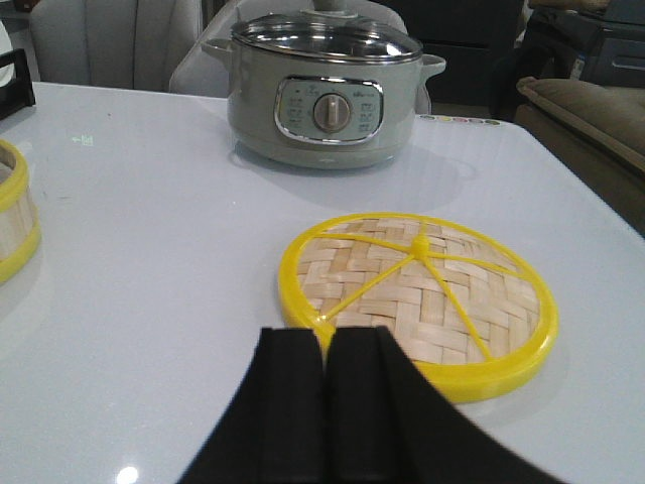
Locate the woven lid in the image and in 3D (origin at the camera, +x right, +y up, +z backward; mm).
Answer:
(418, 294), at (72, -47, -359)

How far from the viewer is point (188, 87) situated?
2.902 feet

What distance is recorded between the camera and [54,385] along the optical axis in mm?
305

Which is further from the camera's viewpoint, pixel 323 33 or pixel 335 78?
pixel 323 33

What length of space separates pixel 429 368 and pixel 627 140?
1.10 m

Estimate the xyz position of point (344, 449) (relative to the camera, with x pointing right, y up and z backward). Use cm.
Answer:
(0.4, -3.5, -8.0)

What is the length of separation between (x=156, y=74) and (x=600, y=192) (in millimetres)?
1187

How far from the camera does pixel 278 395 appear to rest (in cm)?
8.8

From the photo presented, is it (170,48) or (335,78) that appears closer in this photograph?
(335,78)

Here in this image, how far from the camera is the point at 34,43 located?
1336 millimetres

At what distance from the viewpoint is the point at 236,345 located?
348 millimetres

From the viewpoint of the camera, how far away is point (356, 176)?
0.62 metres

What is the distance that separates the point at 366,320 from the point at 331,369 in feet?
0.81

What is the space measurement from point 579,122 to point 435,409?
4.779 ft

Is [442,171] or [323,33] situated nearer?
[323,33]

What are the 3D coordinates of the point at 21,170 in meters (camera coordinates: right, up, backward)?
(-0.240, 0.048, -0.403)

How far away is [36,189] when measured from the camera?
1.701ft

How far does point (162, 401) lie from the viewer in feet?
0.99
